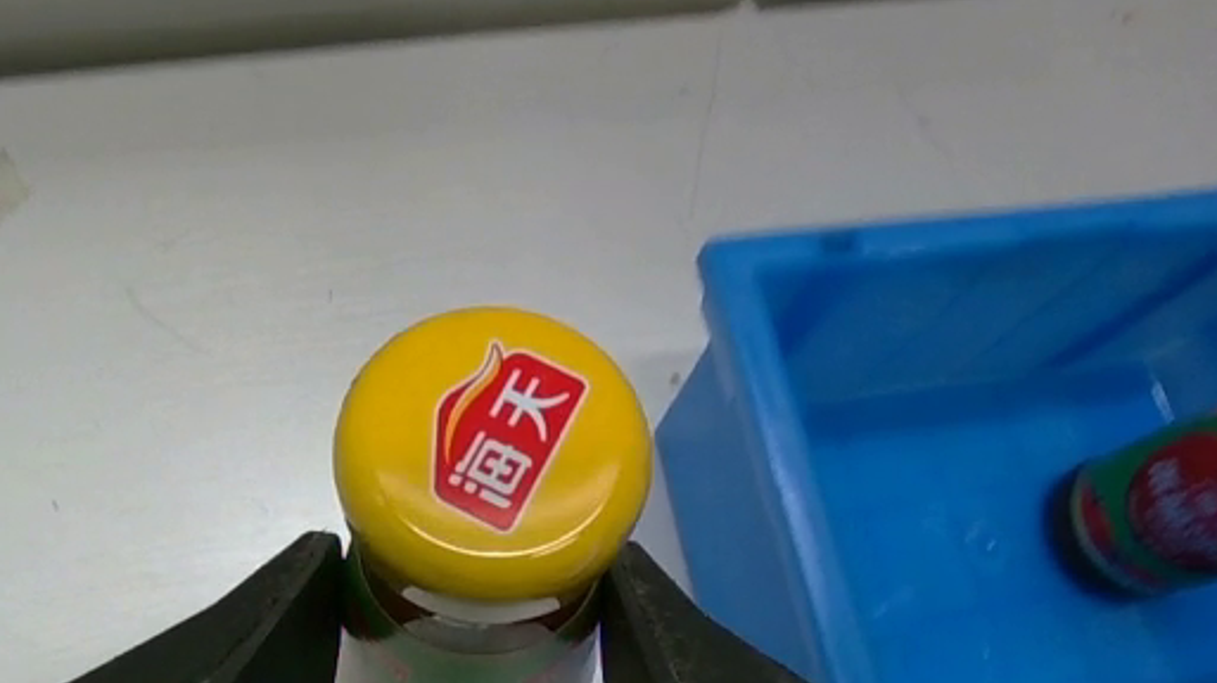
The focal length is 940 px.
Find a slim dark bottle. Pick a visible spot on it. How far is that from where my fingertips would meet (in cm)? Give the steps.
Where the fingertips would meet: at (470, 559), depth ~ 14.9 cm
Slim dark bottle: at (1177, 511), depth ~ 28.2 cm
Forward = object depth - fingertip depth = 28.2 - 14.9 = 13.3 cm
Right of the fingertips ~ 21.2 cm
Down from the fingertips ~ 0.1 cm
Straight-line distance = sqrt(forward**2 + right**2 + down**2) = sqrt(13.3**2 + 21.2**2 + 0.1**2) = 25.0 cm
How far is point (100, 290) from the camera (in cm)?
33.7
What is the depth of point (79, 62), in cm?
38.6
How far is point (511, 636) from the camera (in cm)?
12.2
